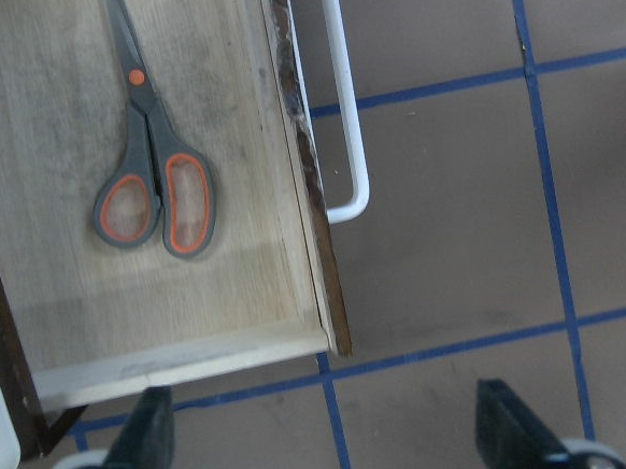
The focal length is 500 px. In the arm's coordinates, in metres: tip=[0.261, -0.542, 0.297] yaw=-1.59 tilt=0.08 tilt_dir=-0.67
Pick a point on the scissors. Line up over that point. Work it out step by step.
Scissors: at (164, 173)
Going straight down, the gripper lands at: (291, 289)
Error right in the picture: about -0.081 m
Error up in the picture: about 0.077 m
Picture right, in the arm's axes = (cos(yaw), sin(yaw)) = (cos(-1.59), sin(-1.59)) = (-0.019, -1.000)
Picture up, in the arm's axes = (-sin(yaw), cos(yaw)) = (1.000, -0.019)
Move = error right * picture right + error up * picture up = -0.081 * (-0.019, -1.000) + 0.077 * (1.000, -0.019) = (0.079, 0.080) m
New position = tip + move = (0.261, -0.542) + (0.079, 0.080) = (0.340, -0.462) m
Length of the move = sqrt(0.079^2 + 0.080^2) = 0.112 m
Already lined up (within 0.02 m)? 0.112 >= 0.02, so no
